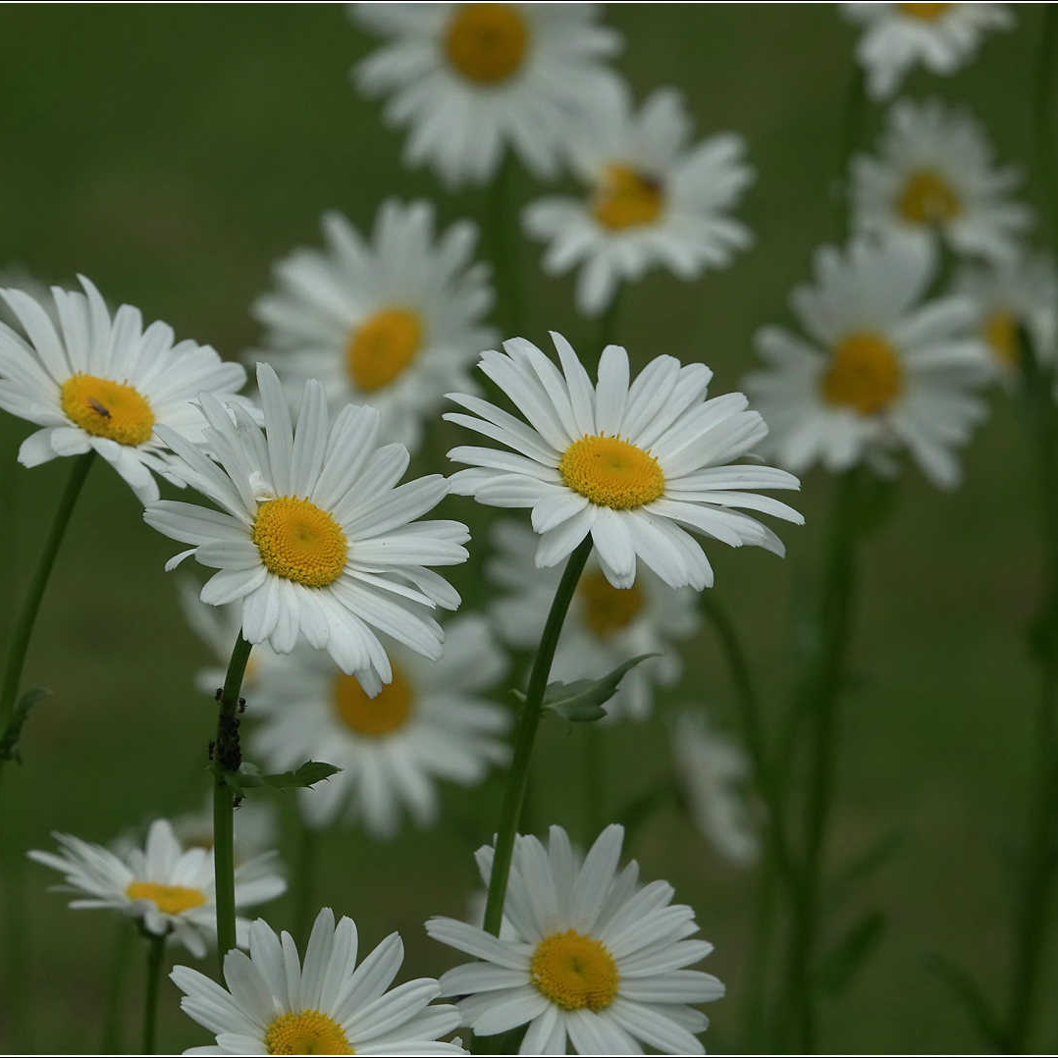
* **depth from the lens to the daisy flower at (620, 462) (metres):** 0.350
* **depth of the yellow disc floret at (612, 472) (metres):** 0.348
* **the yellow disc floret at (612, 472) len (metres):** 0.015
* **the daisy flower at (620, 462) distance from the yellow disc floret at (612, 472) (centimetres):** 0.3
